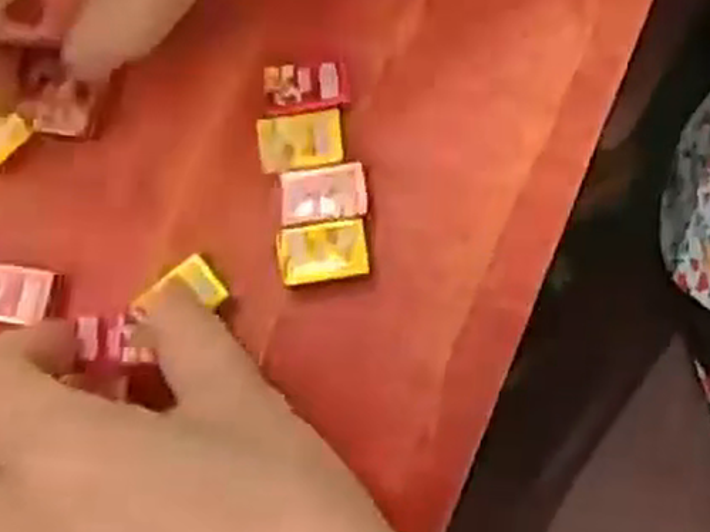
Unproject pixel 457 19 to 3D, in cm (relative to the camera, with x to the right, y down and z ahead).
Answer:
(3.2, -7.9, 32.7)

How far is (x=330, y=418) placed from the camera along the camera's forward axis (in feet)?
1.043

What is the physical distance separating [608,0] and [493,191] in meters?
0.072

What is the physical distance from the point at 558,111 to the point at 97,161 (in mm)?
144

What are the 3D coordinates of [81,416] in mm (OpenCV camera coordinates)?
(-59, 33, 250)

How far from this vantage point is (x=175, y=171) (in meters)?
0.332

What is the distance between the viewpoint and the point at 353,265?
1.030ft

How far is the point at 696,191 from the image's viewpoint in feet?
1.276

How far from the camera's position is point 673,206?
0.403m

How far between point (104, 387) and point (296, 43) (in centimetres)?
11.7

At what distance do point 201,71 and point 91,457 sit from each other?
13.7 centimetres

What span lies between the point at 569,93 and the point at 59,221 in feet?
0.530

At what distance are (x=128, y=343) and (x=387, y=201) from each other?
83 mm

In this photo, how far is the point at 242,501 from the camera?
236 millimetres

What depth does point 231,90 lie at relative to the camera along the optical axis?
1.088ft

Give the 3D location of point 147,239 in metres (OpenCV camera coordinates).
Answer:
(-0.061, -0.009, 0.332)

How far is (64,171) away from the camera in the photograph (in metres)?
0.340

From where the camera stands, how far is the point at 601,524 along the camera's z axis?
0.368 metres
